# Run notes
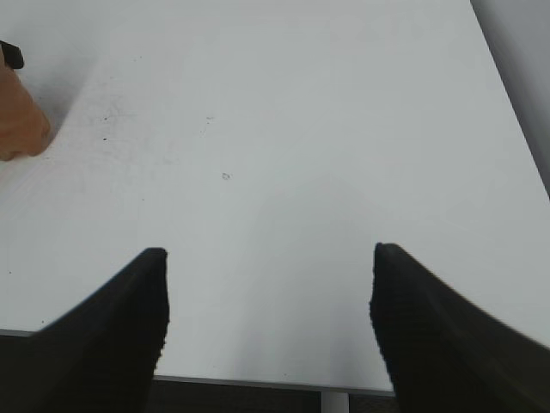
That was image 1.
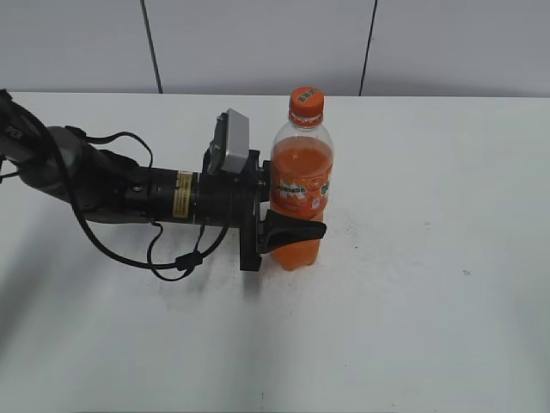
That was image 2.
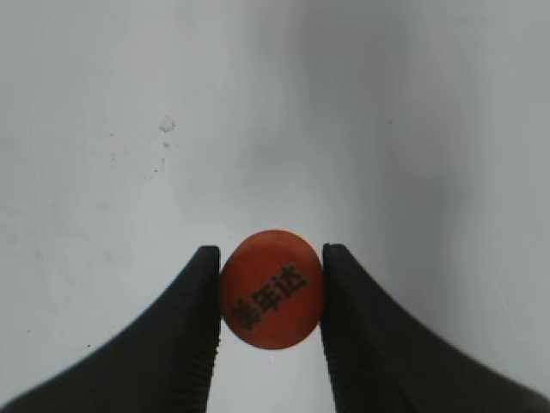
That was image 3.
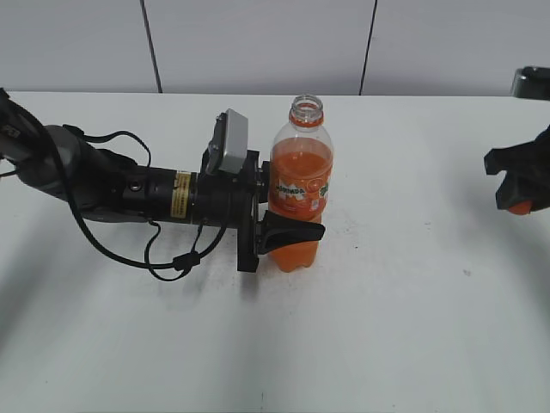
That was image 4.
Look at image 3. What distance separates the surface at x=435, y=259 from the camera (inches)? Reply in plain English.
Maybe 8.1 inches.
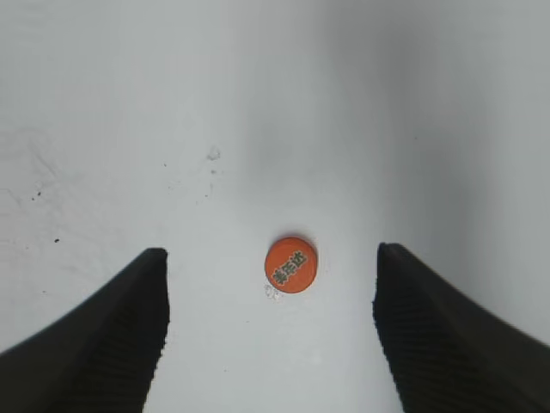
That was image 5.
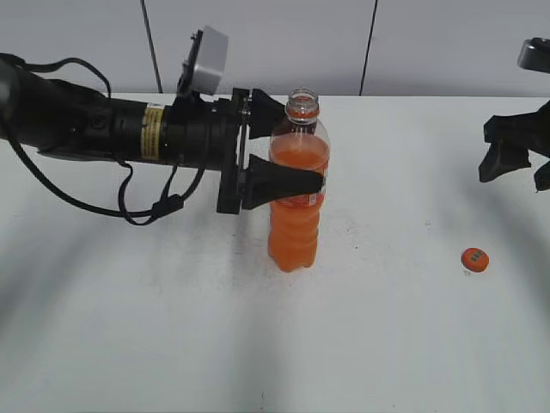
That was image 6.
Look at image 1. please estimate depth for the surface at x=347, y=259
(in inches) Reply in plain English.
Close to 14.3 inches.
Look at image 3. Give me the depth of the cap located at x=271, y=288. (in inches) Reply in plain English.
4.3 inches or so.
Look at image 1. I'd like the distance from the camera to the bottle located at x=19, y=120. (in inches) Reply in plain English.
Its depth is about 15.2 inches.
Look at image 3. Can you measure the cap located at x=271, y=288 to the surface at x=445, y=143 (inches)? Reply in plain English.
Around 5.2 inches, point to point.
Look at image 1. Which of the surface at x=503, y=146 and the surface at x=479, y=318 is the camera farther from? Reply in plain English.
The surface at x=503, y=146 is deeper.
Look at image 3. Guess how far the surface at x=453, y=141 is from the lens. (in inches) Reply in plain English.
I'd estimate 8.0 inches.
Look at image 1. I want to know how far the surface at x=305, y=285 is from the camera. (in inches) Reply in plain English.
I'd estimate 13.7 inches.
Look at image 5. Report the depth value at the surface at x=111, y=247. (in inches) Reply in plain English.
About 9.8 inches.
